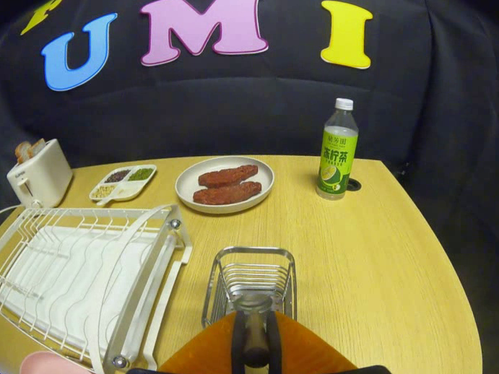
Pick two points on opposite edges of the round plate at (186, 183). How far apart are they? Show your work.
True size ≈ 19.4 cm
Opposite edges: (175, 184), (272, 184)
Size in pixels = 272 − 175 = 97 px
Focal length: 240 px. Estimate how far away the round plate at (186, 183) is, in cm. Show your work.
Depth = focal length × true size ÷ size in pixels = 240 × 19.4 ÷ 97 = 48.0 cm
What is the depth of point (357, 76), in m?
0.500
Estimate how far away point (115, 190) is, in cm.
45.1
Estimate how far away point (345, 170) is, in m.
0.378
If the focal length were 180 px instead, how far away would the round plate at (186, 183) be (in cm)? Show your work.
Depth = focal length × true size ÷ size in pixels = 180 × 19.4 ÷ 97 = 36.0 cm
